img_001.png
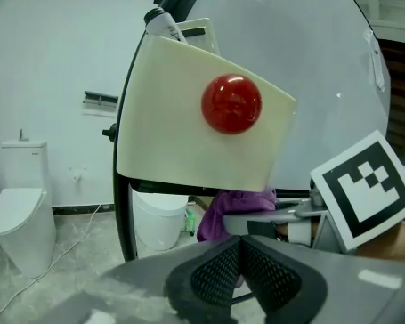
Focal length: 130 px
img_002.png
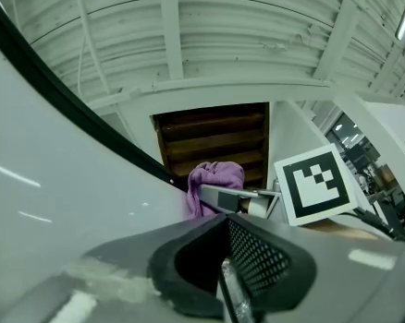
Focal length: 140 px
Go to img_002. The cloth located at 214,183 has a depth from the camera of 8 inches.
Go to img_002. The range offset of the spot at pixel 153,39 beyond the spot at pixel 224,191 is 25 inches.
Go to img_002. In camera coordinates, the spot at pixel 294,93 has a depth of 45 inches.
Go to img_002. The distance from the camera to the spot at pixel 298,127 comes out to 45 inches.
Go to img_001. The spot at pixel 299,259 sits 2 inches from the camera.
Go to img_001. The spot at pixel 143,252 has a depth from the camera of 36 inches.
